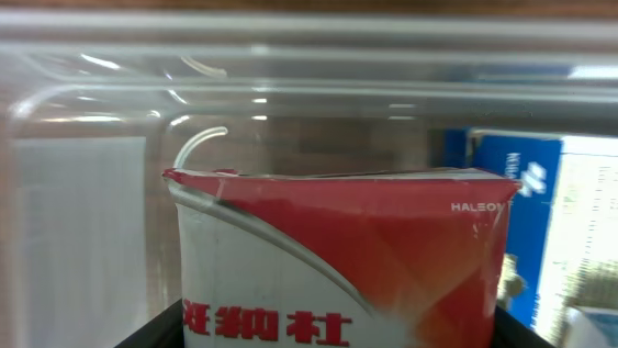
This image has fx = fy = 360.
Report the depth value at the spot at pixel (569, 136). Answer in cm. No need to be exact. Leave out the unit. 10
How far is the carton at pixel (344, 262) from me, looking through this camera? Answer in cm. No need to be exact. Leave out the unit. 7
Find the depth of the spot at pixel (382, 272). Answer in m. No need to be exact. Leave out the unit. 0.06
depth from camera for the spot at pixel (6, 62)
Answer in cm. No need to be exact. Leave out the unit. 15
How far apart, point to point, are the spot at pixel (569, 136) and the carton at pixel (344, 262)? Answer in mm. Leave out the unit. 88
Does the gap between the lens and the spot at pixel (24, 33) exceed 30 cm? Nope
